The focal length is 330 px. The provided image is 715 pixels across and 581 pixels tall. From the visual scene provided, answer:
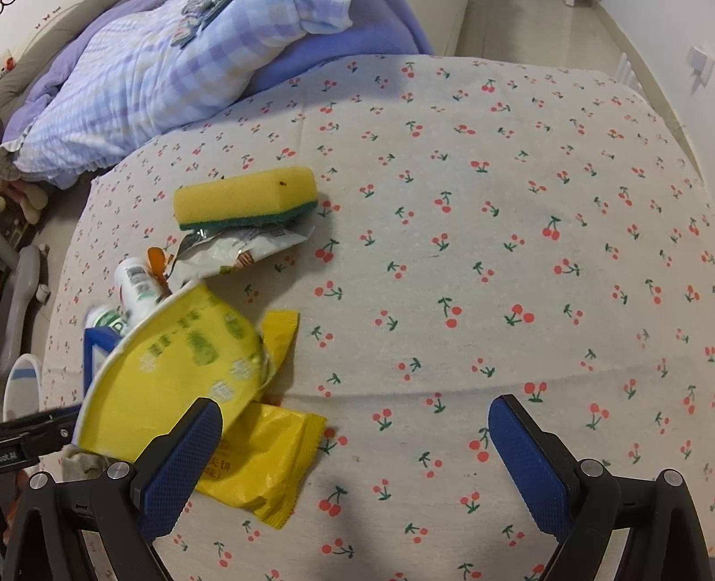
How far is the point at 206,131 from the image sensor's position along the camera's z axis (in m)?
0.31

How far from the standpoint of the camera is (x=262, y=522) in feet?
0.53

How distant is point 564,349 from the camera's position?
165mm

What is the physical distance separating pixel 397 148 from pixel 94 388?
25.9 cm

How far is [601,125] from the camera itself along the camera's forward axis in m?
0.22

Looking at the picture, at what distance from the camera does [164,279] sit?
0.22 meters

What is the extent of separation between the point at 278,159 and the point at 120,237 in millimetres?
197

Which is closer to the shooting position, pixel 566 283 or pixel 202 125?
pixel 566 283

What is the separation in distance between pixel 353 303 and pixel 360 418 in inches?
2.70

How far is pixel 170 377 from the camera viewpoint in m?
0.14

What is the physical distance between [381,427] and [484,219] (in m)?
0.15

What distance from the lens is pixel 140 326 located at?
0.14m

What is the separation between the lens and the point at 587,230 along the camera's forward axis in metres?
0.19

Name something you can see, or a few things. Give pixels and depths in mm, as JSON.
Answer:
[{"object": "yellow-and-green sponge", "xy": [246, 197], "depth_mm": 180}, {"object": "yellow wrapper", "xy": [264, 465], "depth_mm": 156}, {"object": "paper cup", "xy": [179, 371], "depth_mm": 145}, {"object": "cherry-print cloth", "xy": [492, 224], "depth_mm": 204}, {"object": "silver wrapper", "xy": [241, 246], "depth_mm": 191}]

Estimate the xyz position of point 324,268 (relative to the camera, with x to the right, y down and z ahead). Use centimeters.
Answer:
(-2.3, -2.1, 21.5)

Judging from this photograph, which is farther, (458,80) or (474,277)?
(458,80)

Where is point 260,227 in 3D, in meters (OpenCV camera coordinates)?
(-0.061, -0.046, 0.195)

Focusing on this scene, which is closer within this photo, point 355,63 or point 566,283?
point 566,283
